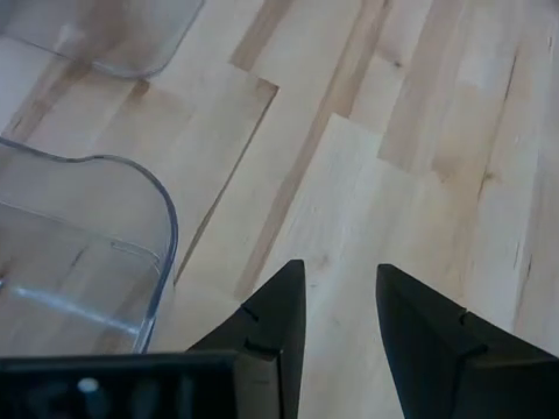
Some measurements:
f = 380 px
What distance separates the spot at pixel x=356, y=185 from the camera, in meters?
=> around 0.270m
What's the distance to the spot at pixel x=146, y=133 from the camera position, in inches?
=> around 10.2in
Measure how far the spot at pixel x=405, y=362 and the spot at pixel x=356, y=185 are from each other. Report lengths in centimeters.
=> around 19.7cm
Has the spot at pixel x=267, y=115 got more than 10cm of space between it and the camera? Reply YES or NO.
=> YES
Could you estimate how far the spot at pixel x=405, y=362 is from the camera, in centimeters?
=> around 8.1cm
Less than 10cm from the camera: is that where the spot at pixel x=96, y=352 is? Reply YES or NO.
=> NO
